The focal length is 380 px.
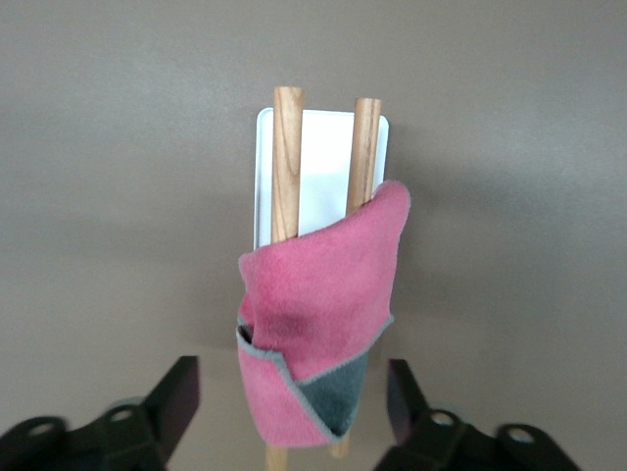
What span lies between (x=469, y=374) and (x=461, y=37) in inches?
11.88

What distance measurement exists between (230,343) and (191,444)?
0.406 feet

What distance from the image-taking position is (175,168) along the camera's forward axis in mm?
325

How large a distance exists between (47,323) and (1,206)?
0.114 m

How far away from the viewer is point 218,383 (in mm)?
373

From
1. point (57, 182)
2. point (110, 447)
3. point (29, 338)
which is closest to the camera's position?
point (110, 447)

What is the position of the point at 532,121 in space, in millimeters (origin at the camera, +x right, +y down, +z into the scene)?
(180, -99, 314)

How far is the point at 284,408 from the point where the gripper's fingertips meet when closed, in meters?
0.068

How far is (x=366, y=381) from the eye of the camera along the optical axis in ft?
1.218

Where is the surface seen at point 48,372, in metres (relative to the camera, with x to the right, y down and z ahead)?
(-0.265, 0.131, 0.372)

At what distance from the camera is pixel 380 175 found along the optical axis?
31.9cm

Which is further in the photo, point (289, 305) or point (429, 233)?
point (429, 233)

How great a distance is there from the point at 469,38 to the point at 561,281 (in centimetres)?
22.8

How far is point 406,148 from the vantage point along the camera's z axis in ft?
1.050

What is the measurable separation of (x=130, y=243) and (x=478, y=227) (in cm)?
31.1

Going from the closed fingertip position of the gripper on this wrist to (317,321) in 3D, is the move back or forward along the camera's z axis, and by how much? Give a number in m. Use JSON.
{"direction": "forward", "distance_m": 0.053}

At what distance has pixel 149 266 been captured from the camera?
1.134 ft

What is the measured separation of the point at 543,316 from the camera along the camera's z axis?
354 millimetres

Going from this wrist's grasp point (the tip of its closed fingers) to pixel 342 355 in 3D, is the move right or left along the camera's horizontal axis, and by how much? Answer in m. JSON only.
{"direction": "right", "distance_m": 0.026}

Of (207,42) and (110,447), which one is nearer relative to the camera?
(110,447)

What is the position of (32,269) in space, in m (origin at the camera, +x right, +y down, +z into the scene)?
(-0.262, 0.027, 0.347)

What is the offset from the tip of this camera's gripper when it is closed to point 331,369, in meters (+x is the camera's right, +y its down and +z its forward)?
(0.020, 0.017, 0.069)

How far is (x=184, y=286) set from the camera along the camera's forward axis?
35.0 cm

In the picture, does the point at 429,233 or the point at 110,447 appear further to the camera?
the point at 429,233

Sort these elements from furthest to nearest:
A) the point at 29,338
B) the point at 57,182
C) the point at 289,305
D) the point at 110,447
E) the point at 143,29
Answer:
the point at 29,338 → the point at 57,182 → the point at 143,29 → the point at 289,305 → the point at 110,447

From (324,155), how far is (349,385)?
7.05 inches

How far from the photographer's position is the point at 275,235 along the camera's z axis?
0.680 feet
